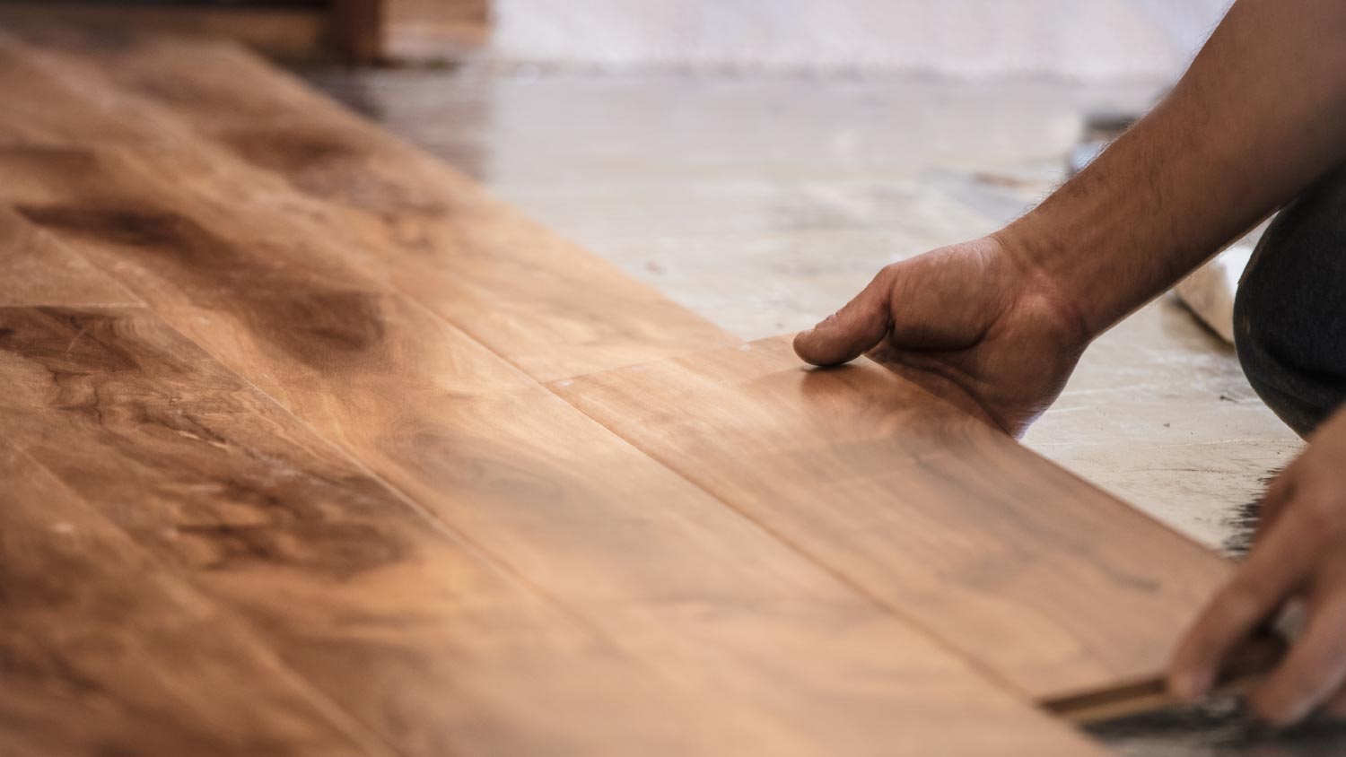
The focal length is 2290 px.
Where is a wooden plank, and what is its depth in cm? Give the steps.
Location: (920, 511)
Opposite edges: (559, 382), (1178, 635)
Size in the image = sqrt((1178 - 559)^2 + (635 - 382)^2) = 669 px
Real size: about 31.0 cm
Distance from the camera = focal length * real size / size in the image = 2290 * 31.0 / 669 = 106.1 cm
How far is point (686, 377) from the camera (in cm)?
120.8
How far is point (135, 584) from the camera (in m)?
0.968
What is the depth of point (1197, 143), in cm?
117.4
